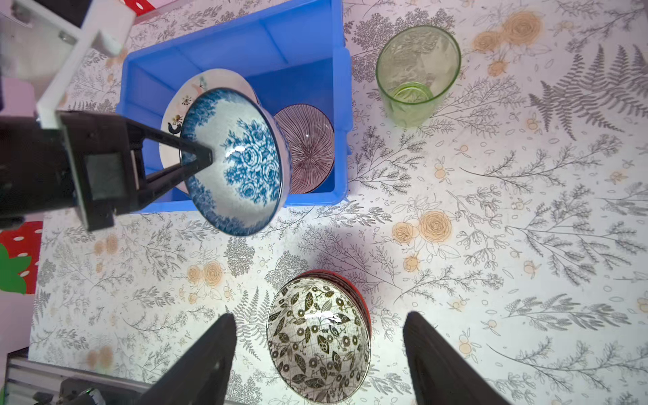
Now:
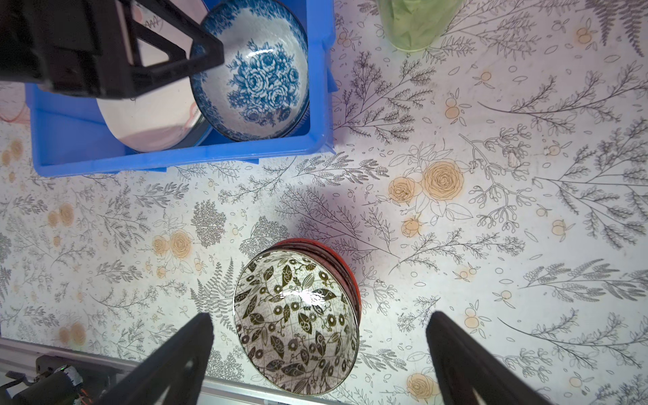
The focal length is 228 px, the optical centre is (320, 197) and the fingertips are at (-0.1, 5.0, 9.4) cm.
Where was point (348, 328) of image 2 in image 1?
[361, 346]
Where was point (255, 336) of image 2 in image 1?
[282, 352]
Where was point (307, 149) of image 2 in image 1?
[331, 202]
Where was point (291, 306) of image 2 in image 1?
[311, 329]
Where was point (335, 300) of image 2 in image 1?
[349, 323]
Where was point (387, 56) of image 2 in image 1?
[389, 130]
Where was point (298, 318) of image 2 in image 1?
[317, 340]
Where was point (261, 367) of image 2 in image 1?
[288, 379]
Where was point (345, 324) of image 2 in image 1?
[358, 344]
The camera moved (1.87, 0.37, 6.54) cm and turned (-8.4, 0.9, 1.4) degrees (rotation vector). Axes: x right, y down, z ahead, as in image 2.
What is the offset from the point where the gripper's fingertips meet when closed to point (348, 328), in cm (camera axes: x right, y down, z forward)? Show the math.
Same point in image 1: (361, 346)
Lens distortion: small, but non-square pixels can throw off triangulation
Depth ≈ 20.0 cm
Right of the camera ≈ 2.5 cm
Down from the camera ≈ 10.8 cm
From the fingertips = (right, down, depth) - fingertips = (2.5, 10.8, 20.0) - (-0.1, 5.0, 9.4) = (2.6, 5.8, 10.6) cm
Between the fingers? no
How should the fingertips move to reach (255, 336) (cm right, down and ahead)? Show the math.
Same point in image 1: (282, 352)
Lens distortion: small
Corrected for the turn = (282, 352) rotated by (8.4, -0.9, -1.4) degrees = (285, 308)
Disparity in x = 285 - 255 = 30 px
Pixels from centre = 285 - 320 = -35 px
Depth = (focal length × move right - pixels from centre × move ahead) / disparity = (228 × 1.87 - (-35) × 6.54) / 30 = (426.36 - (-228.9)) / 30 = 655.26 / 30 = 21.8 cm
Right of the camera ≈ -6.2 cm
Down from the camera ≈ 12.5 cm
From the fingertips = (right, down, depth) - fingertips = (-6.2, 12.5, 21.8) - (-0.1, 5.0, 9.4) = (-6.1, 7.5, 12.4) cm
Between the fingers? no
